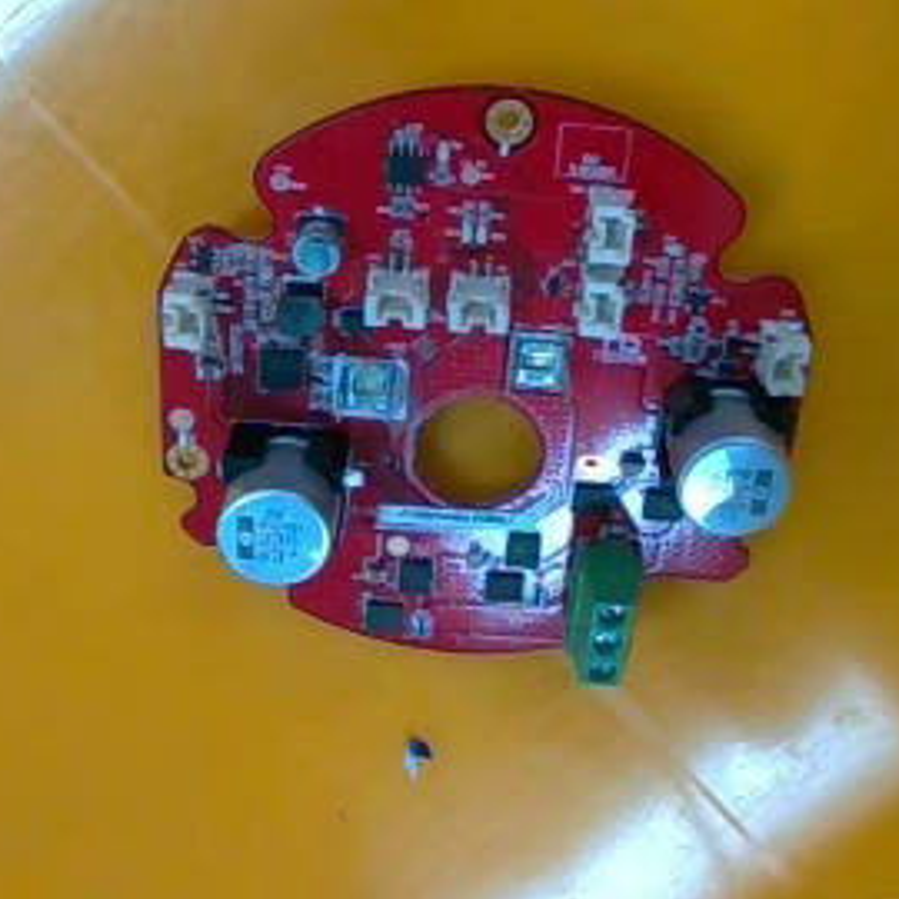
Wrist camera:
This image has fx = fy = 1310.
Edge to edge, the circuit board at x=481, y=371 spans 87 mm.
